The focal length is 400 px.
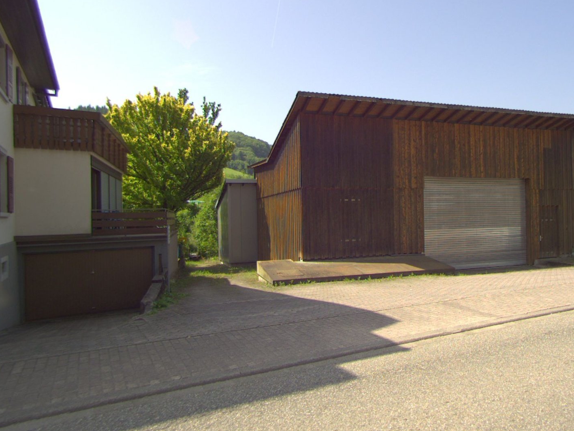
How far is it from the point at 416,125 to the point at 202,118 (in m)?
13.8

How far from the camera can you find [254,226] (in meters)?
25.9

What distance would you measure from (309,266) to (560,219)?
14.6 m

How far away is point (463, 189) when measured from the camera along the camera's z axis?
18.8 meters

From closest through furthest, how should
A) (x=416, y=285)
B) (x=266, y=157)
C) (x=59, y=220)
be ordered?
1. (x=416, y=285)
2. (x=59, y=220)
3. (x=266, y=157)

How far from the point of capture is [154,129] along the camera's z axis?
80.9 feet

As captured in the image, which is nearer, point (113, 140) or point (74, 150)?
point (74, 150)

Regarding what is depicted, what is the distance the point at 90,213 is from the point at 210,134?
11280 millimetres

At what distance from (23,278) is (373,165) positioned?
13.2 m

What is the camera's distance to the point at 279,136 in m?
18.9

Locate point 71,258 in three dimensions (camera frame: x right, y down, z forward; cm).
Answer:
(-690, 132, 1346)

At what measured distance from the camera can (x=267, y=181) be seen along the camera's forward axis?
71.7 ft

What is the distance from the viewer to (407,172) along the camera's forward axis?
57.8ft

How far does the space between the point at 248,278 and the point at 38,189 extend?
7.56 metres

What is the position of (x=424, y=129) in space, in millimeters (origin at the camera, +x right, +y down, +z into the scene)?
(6314, -3796, 17814)

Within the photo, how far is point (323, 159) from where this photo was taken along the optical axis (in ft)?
54.2

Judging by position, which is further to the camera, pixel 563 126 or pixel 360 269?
pixel 563 126

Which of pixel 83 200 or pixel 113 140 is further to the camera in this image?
pixel 113 140

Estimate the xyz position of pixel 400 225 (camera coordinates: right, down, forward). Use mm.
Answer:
(5097, 411, 17565)

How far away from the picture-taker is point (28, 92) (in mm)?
16503

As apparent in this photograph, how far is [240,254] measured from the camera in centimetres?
2573

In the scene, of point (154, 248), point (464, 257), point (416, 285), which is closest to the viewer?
point (416, 285)

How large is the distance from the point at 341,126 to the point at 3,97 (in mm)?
11367
